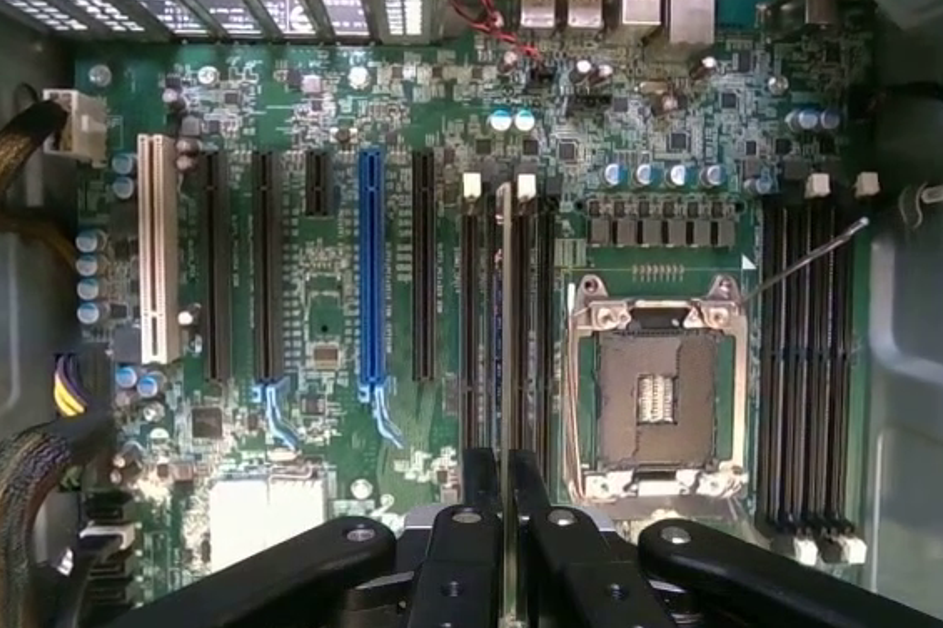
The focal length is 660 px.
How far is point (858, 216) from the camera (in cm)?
26.5
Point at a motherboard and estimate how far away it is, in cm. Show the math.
Position in the image: (317, 329)
Endpoints: (77, 315), (863, 272)
Apparent span = sqrt((863 - 77)^2 + (315 - 272)^2) = 787 px
Real span ≈ 31.6 cm
Depth = focal length * real span / apparent span = 660 * 31.6 / 787 = 26.5 cm
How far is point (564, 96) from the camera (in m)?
0.263
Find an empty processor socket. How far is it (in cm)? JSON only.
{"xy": [655, 386], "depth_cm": 26.9}
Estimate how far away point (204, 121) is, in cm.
25.7
